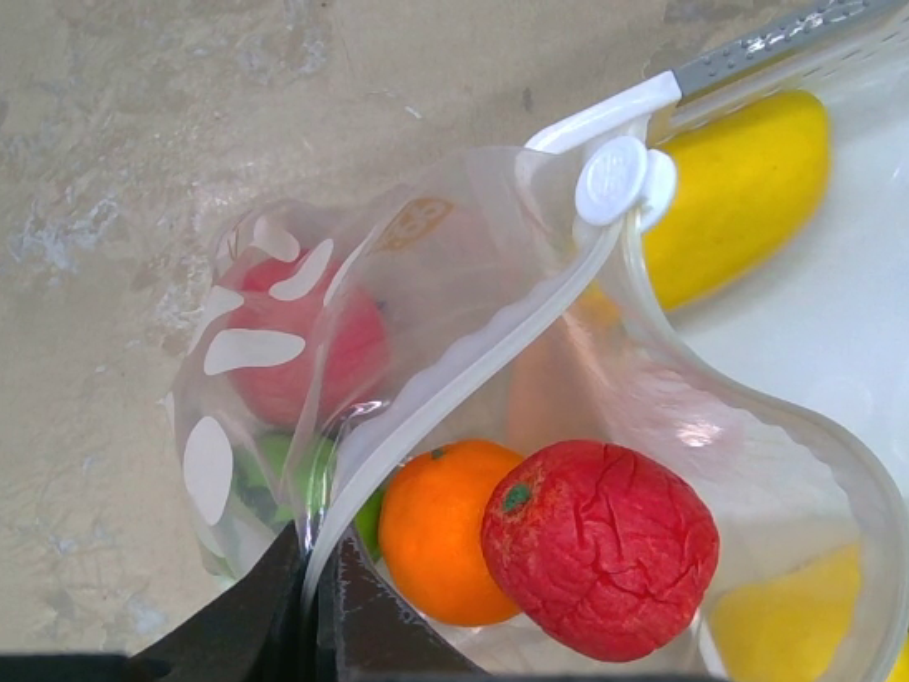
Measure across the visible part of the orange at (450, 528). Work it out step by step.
Actual size ~ 6.5 cm
Opposite edges: (448, 623), (452, 445)
Size in pixels = sqrt((452 - 448)**2 + (623 - 445)**2) = 178 px
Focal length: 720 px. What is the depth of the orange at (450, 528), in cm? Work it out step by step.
Depth = focal length * actual size / size in pixels = 720 * 6.5 / 178 = 26.3 cm
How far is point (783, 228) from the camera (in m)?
0.28
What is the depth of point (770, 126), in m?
0.27
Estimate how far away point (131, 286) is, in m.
0.37
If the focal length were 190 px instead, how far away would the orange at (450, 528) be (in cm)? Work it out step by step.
Depth = focal length * actual size / size in pixels = 190 * 6.5 / 178 = 6.9 cm
